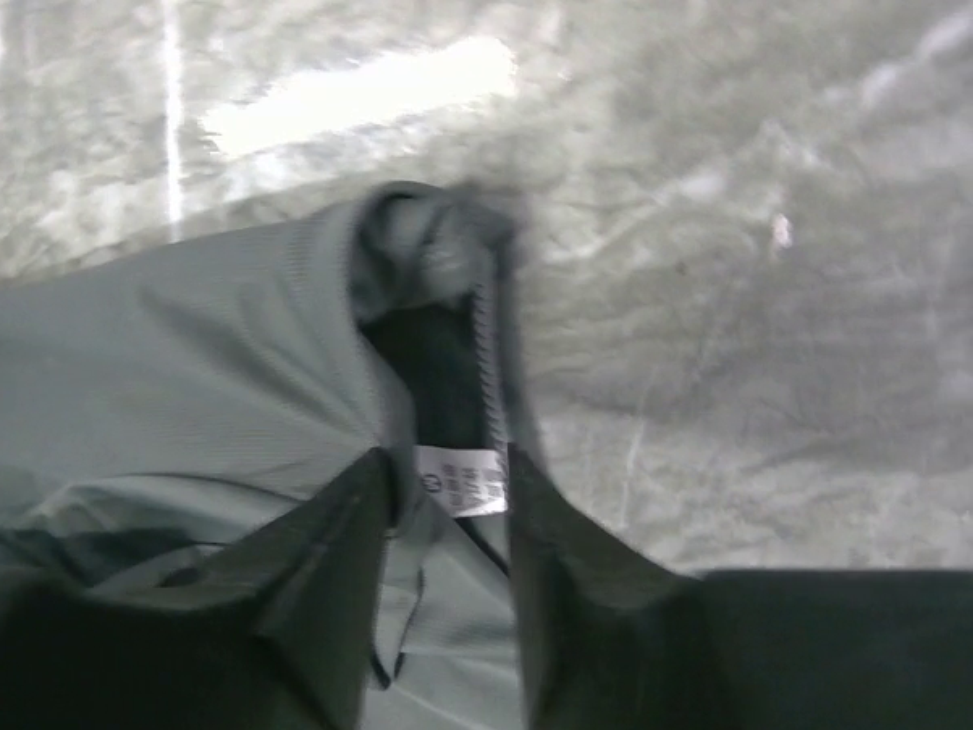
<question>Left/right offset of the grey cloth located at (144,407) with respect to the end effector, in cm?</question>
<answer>10.4 cm left.</answer>
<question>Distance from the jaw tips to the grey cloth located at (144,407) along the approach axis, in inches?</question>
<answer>1.9 in.</answer>
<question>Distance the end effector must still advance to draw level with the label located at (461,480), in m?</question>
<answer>0.016 m.</answer>
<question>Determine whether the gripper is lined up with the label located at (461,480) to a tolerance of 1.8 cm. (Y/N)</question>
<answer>N.</answer>
